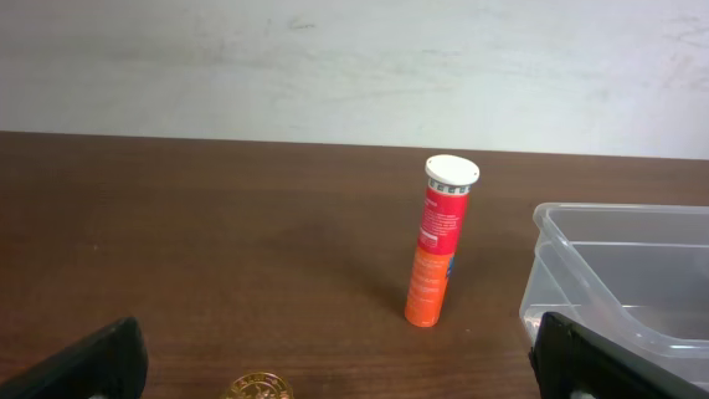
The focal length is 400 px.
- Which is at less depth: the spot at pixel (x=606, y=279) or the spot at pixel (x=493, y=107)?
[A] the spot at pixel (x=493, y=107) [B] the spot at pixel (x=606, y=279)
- B
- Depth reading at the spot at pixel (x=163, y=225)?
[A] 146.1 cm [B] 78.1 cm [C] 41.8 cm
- C
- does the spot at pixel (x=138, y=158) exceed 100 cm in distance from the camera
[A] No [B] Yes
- A
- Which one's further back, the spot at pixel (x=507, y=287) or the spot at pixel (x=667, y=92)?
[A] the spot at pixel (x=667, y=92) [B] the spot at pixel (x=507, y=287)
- A
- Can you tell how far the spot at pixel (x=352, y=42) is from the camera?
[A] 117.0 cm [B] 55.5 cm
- B
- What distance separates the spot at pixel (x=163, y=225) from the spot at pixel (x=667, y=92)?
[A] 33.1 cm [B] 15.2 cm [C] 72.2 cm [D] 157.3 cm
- C
